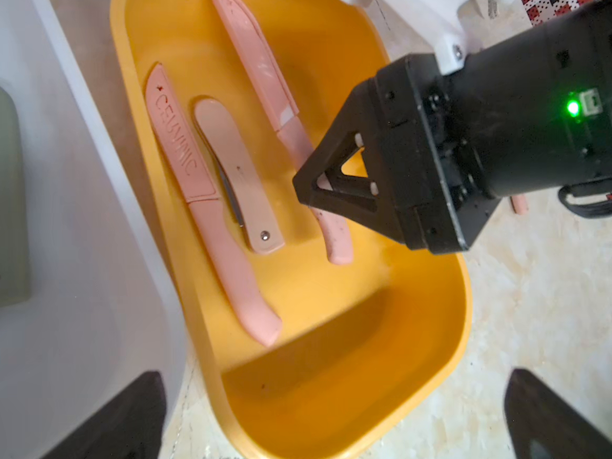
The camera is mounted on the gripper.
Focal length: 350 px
the white plastic tub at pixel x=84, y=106 from fingertips, gripper axes: Left: 9.6 cm, up: 5.2 cm, forward: 7.4 cm
the paler pink folding knife depth along approach from the fingertips: 14.5 cm
lateral move to align with the paler pink folding knife: Left: 6.1 cm
left or right from the gripper to the yellow oval plastic tray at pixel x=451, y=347: Right
